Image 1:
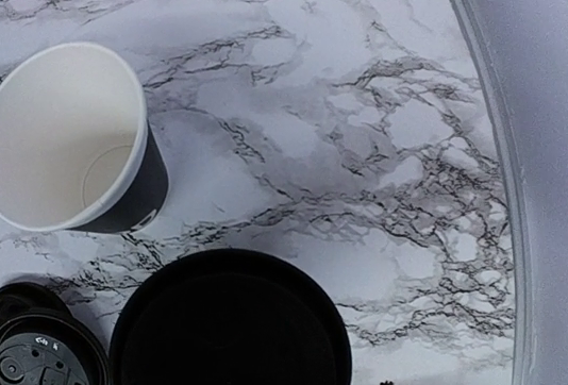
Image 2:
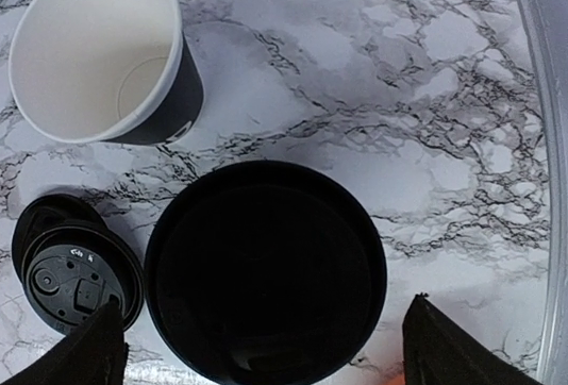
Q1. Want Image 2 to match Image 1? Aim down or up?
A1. Up

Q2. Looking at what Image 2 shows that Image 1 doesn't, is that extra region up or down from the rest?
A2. Down

